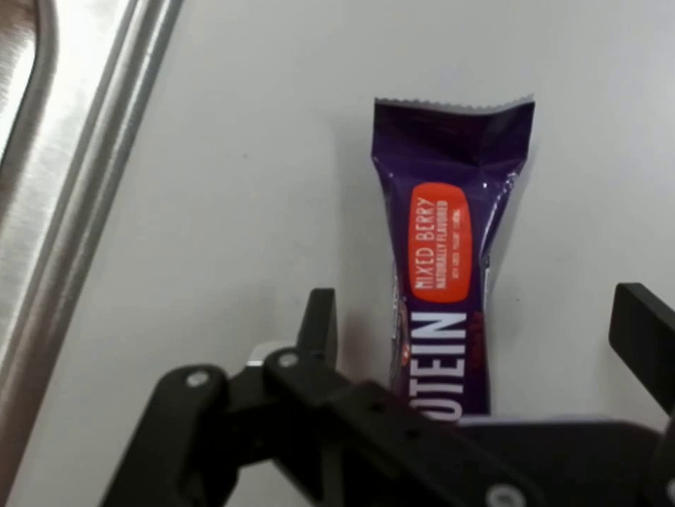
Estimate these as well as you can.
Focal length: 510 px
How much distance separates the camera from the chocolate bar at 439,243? 15.6 centimeters
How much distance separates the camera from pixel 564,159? 17.2 centimeters
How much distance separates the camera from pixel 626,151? 17.2 centimeters
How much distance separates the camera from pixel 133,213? 17.5 centimeters
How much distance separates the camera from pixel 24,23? 16.8 centimeters
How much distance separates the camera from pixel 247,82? 16.8 centimeters
